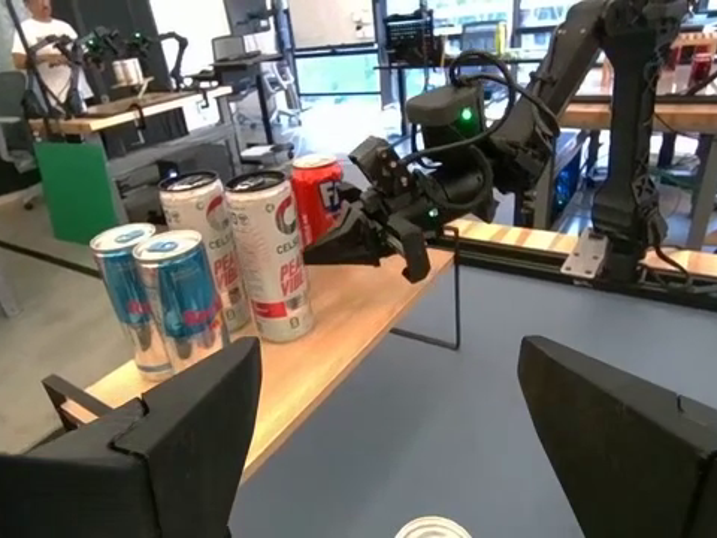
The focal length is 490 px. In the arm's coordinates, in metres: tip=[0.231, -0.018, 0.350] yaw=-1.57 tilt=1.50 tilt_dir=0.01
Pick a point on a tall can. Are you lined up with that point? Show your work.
Tall can: pixel (112, 244)
Where the gripper would land if it went straight down: below the image
Offset right in the image: about -0.191 m
Offset up in the image: about 0.249 m
Image right, in the arm's axes = (cos(yaw), sin(yaw)) = (cos(-1.57), sin(-1.57)) = (0.001, -1.000)
Image up, in the arm's axes = (-sin(yaw), cos(yaw)) = (1.000, 0.001)
Move = offset right * image right + offset up * image up = -0.191 * (0.001, -1.000) + 0.249 * (1.000, 0.001) = (0.249, 0.191) m
New position = tip + move = (0.231, -0.018) + (0.249, 0.191) = (0.480, 0.173) m
Length of the move = sqrt(0.249^2 + 0.191^2) = 0.314 m
Lined up (within 0.02 m)? 0.314 >= 0.02, so no
